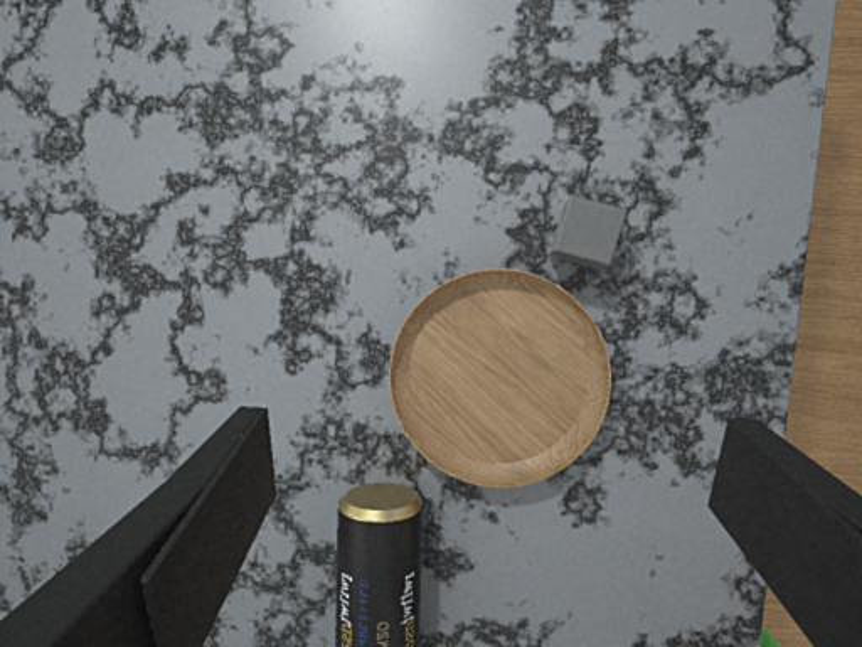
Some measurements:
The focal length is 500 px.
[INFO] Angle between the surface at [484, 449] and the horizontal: 0 degrees
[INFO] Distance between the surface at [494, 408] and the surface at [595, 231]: 13 cm
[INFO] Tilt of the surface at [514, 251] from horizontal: 0 degrees
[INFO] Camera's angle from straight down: 7 degrees
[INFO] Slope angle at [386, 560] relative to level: 21 degrees
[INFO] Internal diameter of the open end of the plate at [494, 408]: 13 cm
